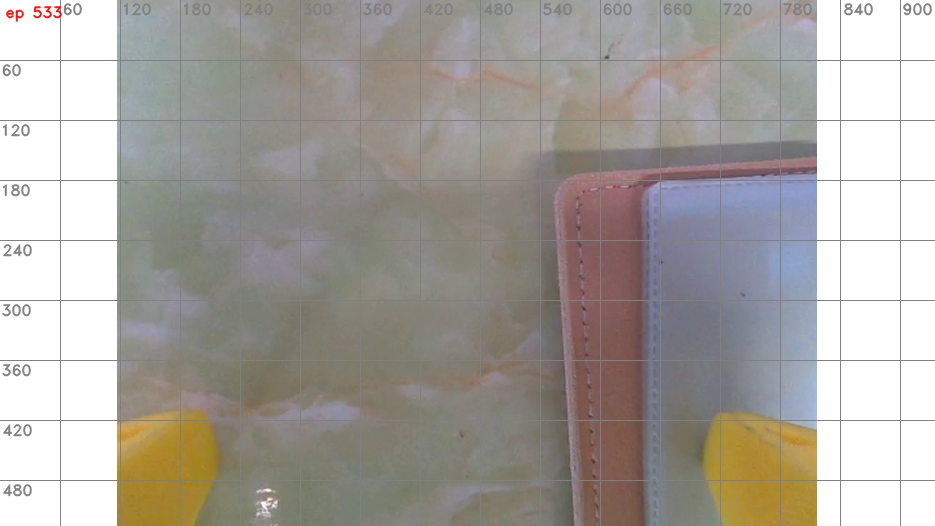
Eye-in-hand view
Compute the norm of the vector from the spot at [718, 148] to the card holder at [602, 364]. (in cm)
5.0 centimeters
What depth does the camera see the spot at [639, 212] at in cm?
9.5 centimeters
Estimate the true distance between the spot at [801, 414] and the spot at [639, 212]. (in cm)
5.2 centimeters
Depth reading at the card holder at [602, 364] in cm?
9.9 centimeters
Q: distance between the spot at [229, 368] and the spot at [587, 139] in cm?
8.2 centimeters
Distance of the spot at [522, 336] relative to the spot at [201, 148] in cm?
7.1 centimeters
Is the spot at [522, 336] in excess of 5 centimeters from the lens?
Yes
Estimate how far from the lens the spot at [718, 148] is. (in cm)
10.3 centimeters
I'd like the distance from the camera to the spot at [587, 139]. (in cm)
9.9 centimeters
